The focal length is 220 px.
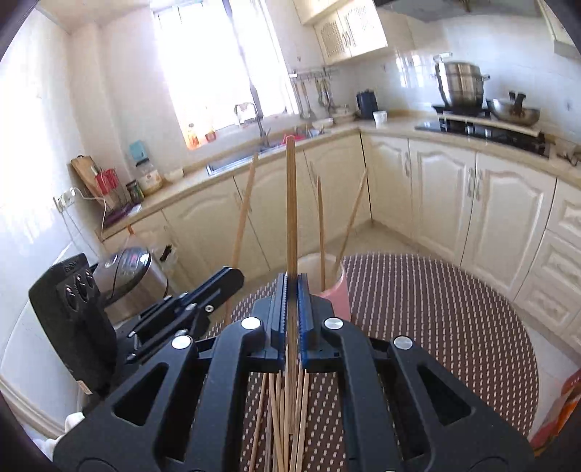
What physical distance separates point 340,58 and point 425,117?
84.1cm

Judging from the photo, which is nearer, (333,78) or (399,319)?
(399,319)

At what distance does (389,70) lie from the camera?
1.411 meters

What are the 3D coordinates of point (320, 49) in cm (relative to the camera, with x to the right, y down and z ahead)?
(27.1, -157.1, 155.5)

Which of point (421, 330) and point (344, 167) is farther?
point (344, 167)

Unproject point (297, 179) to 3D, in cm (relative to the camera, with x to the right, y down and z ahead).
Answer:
(4.2, -26.1, 128.9)

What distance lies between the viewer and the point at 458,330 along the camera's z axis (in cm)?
23.8

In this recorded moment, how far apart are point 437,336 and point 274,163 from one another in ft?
3.663

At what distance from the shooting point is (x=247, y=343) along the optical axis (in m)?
0.069

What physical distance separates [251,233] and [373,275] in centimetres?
97.4

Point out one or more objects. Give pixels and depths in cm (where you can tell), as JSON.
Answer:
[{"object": "pink cup", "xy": [334, 287]}, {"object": "rice cooker", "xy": [125, 269], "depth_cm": 51.8}, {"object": "round table", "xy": [454, 327], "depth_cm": 24.6}, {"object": "upright chopstick", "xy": [291, 211], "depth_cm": 13.2}]

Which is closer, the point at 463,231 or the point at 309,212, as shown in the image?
the point at 463,231

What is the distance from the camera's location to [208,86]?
56.67 inches

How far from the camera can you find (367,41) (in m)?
1.105

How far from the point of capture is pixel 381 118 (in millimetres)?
1317

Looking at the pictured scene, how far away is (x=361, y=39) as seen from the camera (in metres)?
1.135

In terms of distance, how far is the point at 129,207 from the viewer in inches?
43.03

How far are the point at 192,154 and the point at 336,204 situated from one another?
43.42 inches
